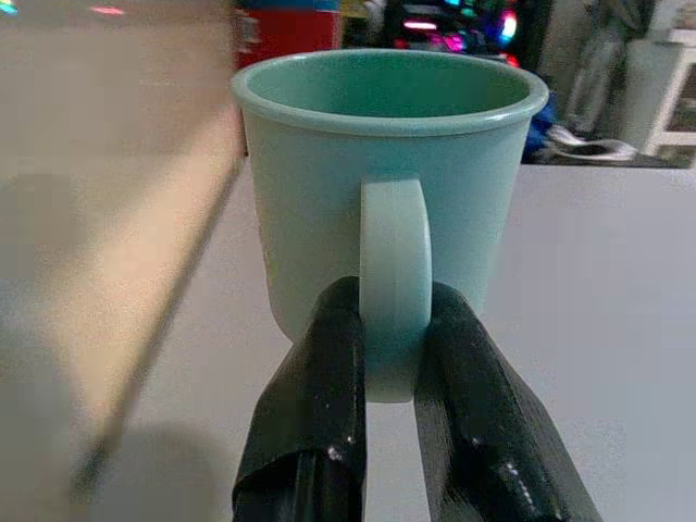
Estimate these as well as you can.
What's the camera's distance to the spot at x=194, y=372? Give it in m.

around 0.292 metres

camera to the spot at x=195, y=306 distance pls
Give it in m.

around 0.346 metres

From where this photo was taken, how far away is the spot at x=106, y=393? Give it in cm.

around 22.7 centimetres

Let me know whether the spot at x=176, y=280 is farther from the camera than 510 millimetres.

no

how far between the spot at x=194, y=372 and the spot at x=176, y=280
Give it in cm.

around 8.3 centimetres

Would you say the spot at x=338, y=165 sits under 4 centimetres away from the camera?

no

